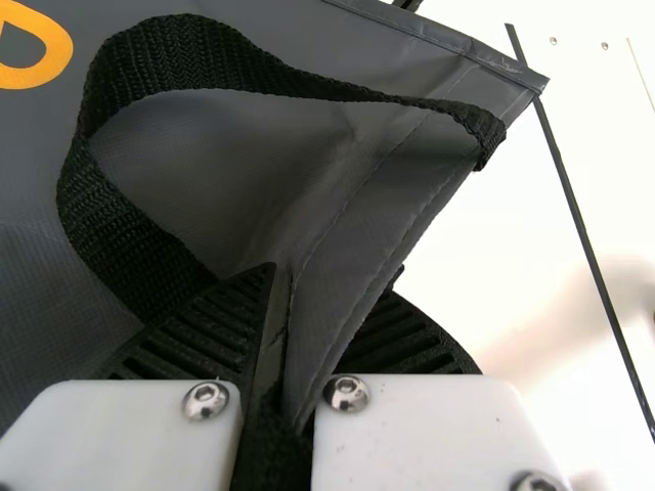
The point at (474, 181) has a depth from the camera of 43.5 cm.
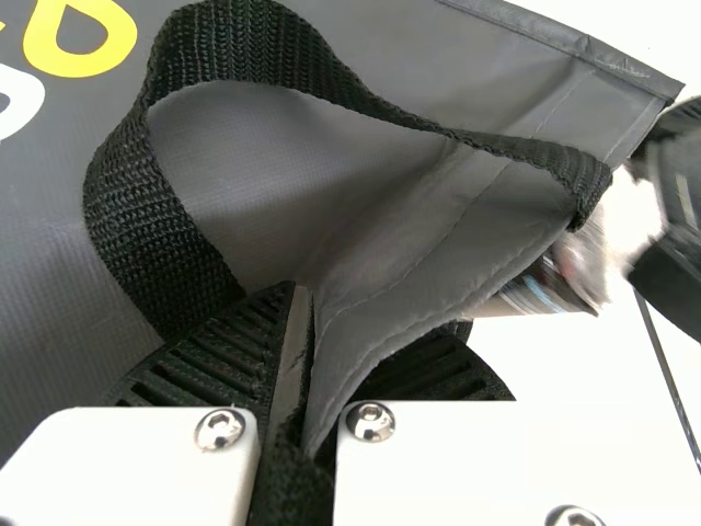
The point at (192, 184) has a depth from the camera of 17.4 cm.
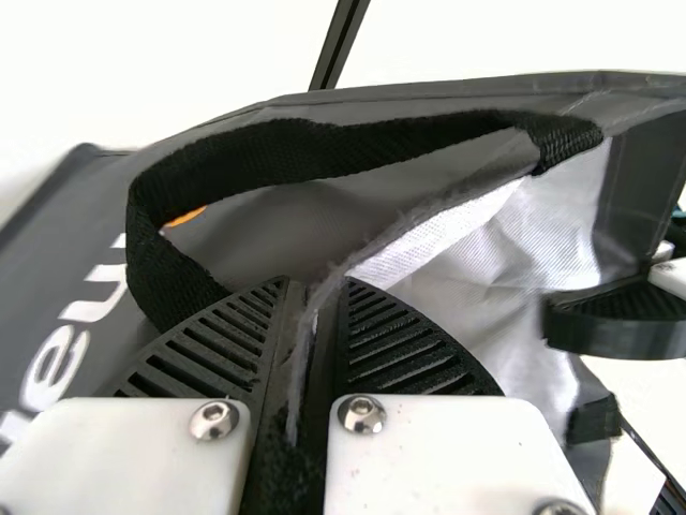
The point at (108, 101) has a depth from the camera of 33.4 cm.
